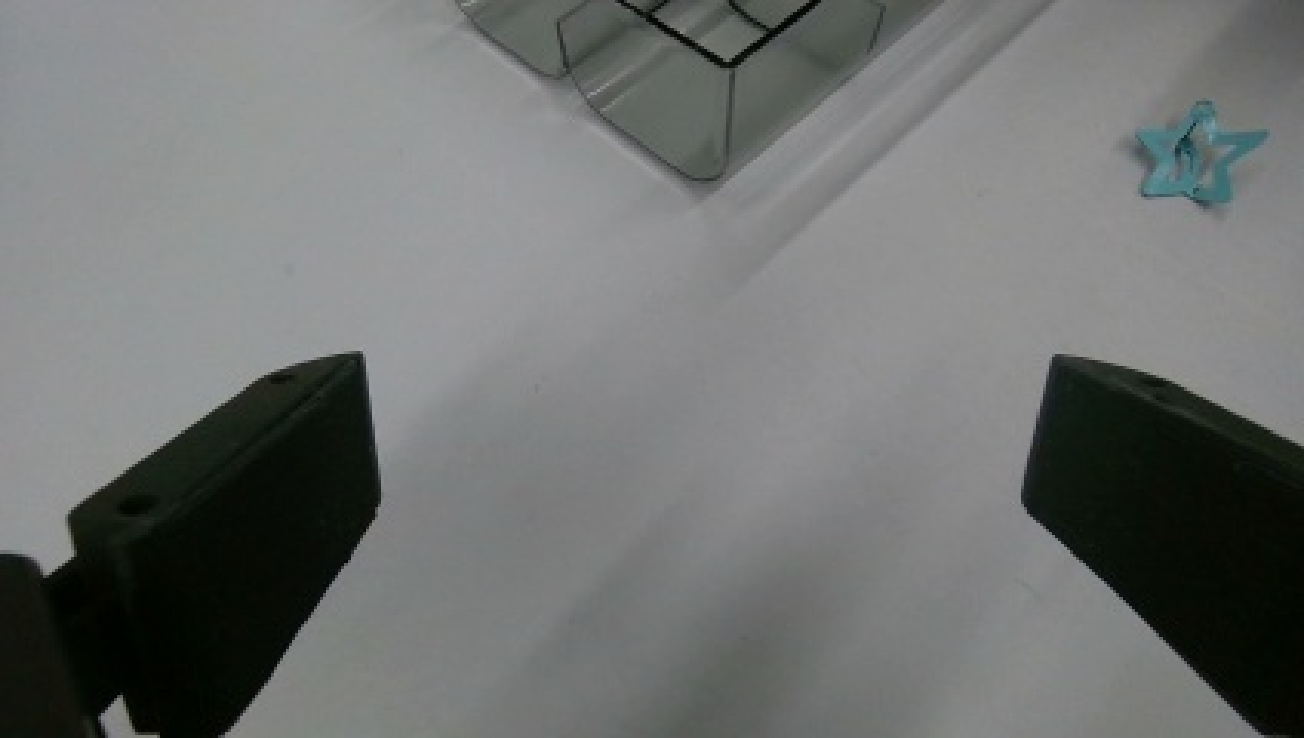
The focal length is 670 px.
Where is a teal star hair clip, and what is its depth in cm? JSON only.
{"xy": [1182, 176], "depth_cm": 17.4}
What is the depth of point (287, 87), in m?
0.211
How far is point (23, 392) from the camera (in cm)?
16.8
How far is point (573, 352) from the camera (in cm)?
16.4
